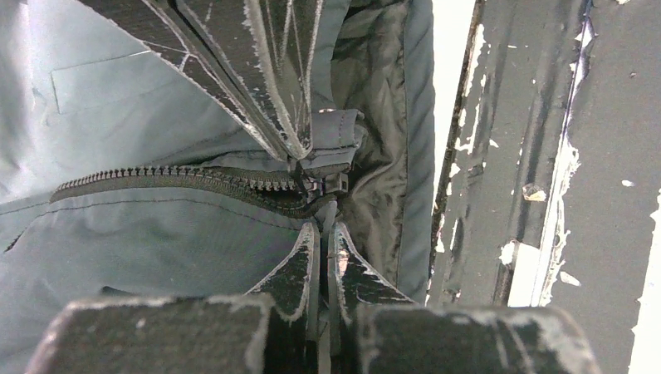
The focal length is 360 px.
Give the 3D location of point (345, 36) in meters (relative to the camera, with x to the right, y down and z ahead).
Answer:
(0.010, -0.102, 0.241)

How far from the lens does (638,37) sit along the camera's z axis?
0.203 m

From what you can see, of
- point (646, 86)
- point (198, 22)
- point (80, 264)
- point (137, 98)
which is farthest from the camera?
point (137, 98)

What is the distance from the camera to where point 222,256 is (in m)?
0.142

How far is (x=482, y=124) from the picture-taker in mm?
225

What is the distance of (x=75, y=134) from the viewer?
27.0 cm

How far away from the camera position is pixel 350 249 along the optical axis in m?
0.112

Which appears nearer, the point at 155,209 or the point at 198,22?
the point at 198,22

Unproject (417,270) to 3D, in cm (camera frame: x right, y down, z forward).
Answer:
(5.4, 5.2, 22.3)

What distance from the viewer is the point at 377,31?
0.237m

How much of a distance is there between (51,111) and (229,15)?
27.5 centimetres

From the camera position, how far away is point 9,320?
5.97 inches

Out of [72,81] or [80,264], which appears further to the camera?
[72,81]

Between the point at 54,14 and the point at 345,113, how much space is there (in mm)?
272

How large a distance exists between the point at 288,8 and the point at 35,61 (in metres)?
0.287

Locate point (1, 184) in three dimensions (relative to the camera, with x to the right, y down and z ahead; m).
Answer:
(-0.243, -0.002, 0.263)

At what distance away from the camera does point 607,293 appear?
7.85 inches

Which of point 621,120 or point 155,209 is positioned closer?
point 155,209

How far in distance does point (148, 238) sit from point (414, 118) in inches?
6.62

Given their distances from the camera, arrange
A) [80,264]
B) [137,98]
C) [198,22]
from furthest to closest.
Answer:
[137,98], [80,264], [198,22]

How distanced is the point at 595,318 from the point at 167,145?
29.0cm

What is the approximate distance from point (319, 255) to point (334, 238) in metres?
0.015

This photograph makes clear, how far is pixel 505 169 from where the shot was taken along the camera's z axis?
0.722ft
